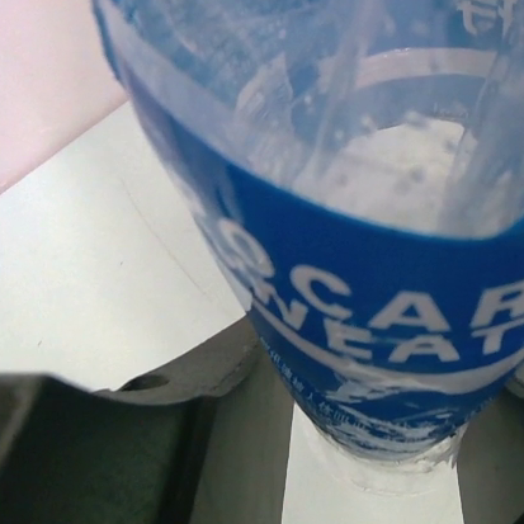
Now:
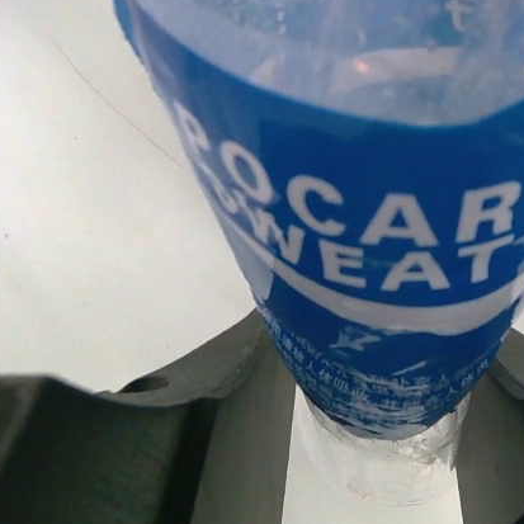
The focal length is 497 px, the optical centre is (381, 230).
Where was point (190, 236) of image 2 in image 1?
hidden
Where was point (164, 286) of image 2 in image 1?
hidden
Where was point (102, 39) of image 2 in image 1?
[159, 183]
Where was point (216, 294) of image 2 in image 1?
hidden
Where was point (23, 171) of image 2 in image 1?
[66, 287]
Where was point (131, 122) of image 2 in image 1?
[171, 257]
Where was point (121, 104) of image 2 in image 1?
[165, 240]
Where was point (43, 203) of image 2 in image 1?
[78, 319]
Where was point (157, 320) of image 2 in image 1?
hidden
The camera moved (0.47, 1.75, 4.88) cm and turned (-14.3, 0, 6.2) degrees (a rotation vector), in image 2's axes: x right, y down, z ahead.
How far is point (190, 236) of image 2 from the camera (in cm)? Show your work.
In image 1: hidden, so can't triangulate
Depth by eye ~ 32.3 cm
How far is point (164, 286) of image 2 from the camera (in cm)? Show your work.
In image 1: hidden, so can't triangulate
Depth by eye ~ 32.0 cm
